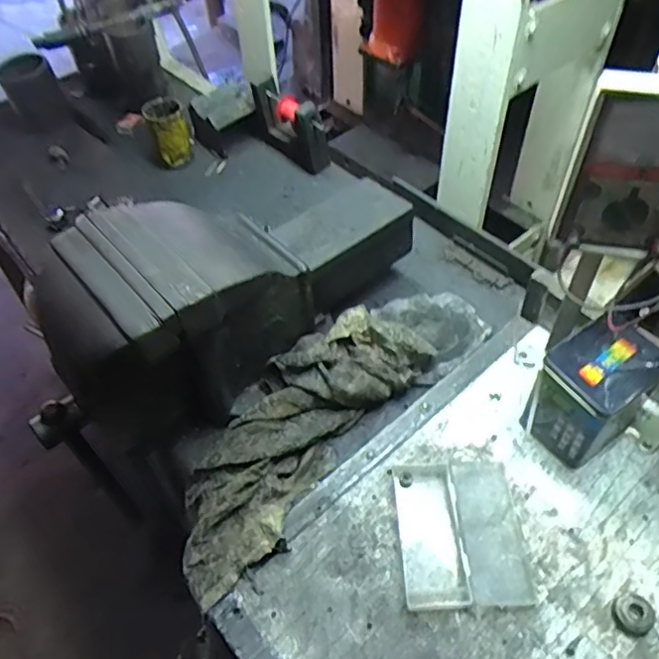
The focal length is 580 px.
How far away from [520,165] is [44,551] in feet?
4.941

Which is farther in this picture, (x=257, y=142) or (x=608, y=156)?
(x=257, y=142)

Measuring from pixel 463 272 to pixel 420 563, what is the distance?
1.649 feet

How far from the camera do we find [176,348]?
59.7 centimetres

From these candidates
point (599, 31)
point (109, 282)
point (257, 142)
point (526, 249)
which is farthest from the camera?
point (526, 249)

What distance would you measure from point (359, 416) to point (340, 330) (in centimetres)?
12.0

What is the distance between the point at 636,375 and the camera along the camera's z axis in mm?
642

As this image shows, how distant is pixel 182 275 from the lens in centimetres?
60.5

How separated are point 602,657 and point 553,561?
98 millimetres

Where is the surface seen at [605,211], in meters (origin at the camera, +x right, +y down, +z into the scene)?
(0.273, -0.116, 0.570)

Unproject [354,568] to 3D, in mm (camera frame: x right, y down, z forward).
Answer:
(28, 267, 646)

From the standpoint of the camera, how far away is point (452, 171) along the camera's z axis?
1.100 meters

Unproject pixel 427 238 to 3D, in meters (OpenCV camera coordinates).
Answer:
(0.172, -0.159, 1.012)

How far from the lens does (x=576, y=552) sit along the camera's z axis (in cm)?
64.6

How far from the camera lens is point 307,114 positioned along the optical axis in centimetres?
104.9

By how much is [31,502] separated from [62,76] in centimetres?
100.8

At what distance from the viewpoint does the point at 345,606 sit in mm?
620

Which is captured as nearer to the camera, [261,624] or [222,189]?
[261,624]

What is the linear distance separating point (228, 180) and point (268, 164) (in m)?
0.091

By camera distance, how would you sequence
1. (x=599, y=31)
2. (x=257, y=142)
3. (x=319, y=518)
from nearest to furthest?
1. (x=319, y=518)
2. (x=599, y=31)
3. (x=257, y=142)

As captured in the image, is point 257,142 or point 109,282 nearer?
point 109,282

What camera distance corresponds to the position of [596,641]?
0.589m

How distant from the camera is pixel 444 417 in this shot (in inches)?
30.27
